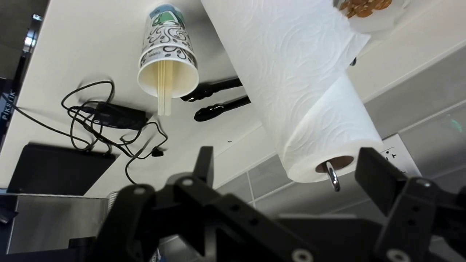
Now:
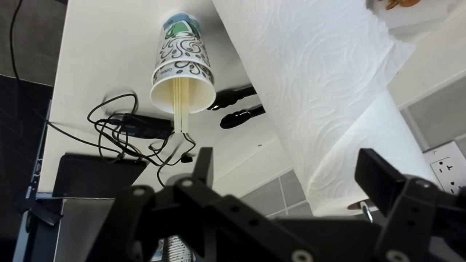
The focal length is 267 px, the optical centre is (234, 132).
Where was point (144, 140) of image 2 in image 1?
[117, 131]
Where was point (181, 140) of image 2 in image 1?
[153, 133]
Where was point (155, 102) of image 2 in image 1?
[141, 84]
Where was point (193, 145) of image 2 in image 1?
[165, 138]
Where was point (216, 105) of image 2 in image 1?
[192, 97]
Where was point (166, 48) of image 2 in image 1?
[154, 34]
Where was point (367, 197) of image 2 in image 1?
[331, 156]
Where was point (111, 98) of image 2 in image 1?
[87, 84]
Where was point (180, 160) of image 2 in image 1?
[150, 154]
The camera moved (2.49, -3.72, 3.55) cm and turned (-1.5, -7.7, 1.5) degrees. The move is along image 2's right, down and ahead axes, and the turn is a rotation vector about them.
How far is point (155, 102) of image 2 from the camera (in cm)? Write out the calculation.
In image 1: (141, 84)
Lens distortion: small
Corrected for the turn = (141, 84) rotated by (1.5, 7.7, -1.5) degrees = (178, 81)
Shift in x = 178 − 155 = 23 px
Pixels from centre = 178 − 234 = -56 px
Depth = (focal length × move right − pixels from centre × move ahead) / shift = (267 × 2.49 − (-56) × 3.55) / 23 = (664.83 − (-198.8)) / 23 = 863.63 / 23 = 37.5 cm
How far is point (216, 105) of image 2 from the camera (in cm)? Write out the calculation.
In image 1: (192, 97)
Lens distortion: small
Corrected for the turn = (192, 97) rotated by (1.5, 7.7, -1.5) degrees = (227, 91)
Shift in y = 91 − 105 = -14 px
Pixels from centre = 91 − 132 = -41 px
Depth = (focal length × move down − pixels from centre × move ahead) / shift = (267 × (-3.72) − (-41) × 3.55) / (-14) = (-993.24 − (-145.55)) / (-14) = -847.69 / (-14) = 60.5 cm
